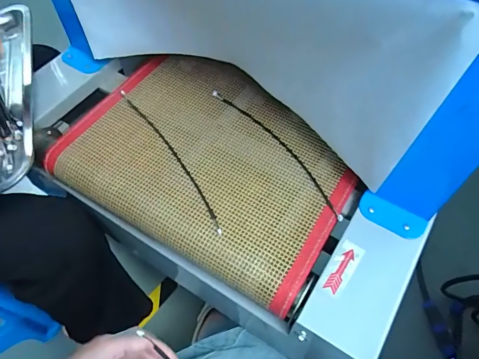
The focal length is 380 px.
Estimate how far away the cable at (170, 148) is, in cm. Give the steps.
Edges: (123, 90), (221, 232)
True span ~ 24.3 cm
Apparent span = sqrt((221 - 123)**2 + (232 - 90)**2) = 173 px
Depth = focal length * true span / apparent span = 380 * 24.3 / 173 = 53.4 cm
